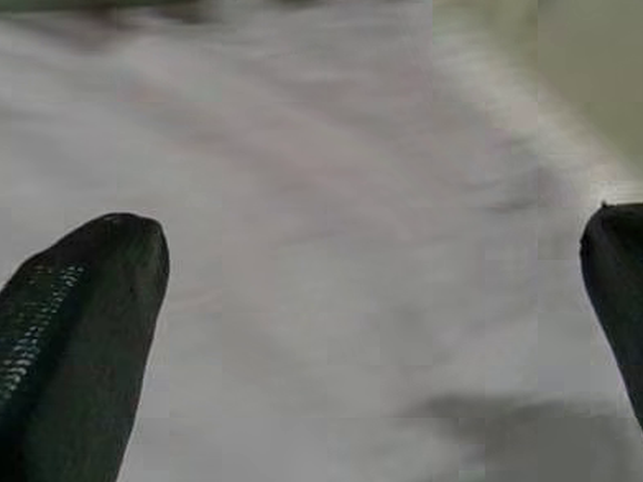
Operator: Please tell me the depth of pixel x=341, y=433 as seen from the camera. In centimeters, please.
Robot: ~39.3 centimeters
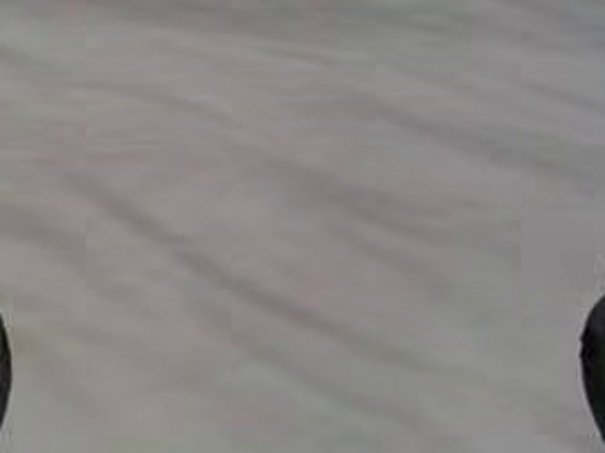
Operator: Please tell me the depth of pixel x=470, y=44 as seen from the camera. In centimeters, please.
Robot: ~49.3 centimeters
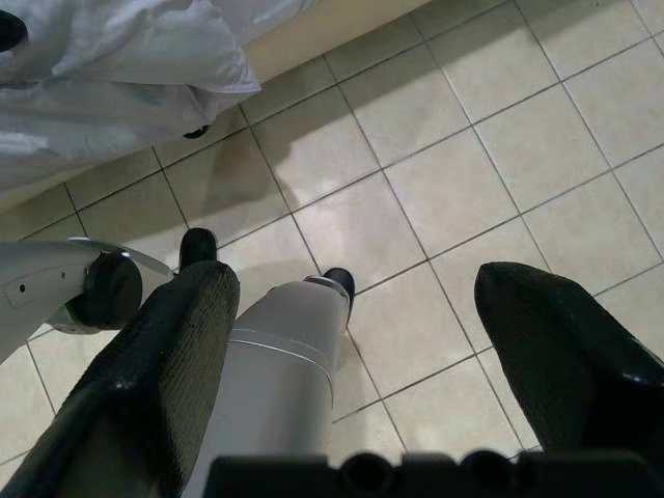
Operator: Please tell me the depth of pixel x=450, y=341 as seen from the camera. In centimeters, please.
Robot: ~69.7 centimeters
